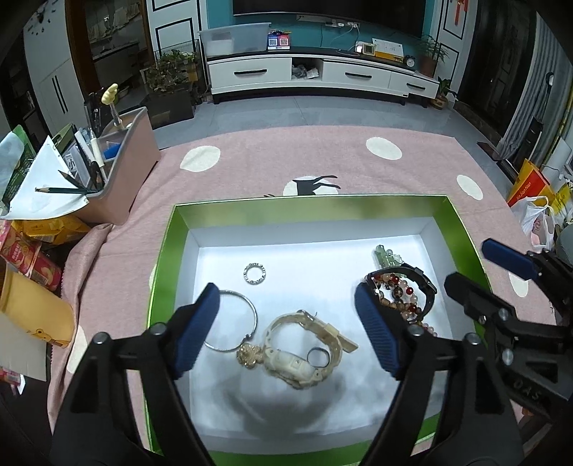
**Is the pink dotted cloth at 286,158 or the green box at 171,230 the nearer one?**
The green box

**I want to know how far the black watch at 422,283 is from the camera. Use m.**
~0.179 m

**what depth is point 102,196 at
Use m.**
~0.205 m

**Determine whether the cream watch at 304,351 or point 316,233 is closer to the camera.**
The cream watch at 304,351

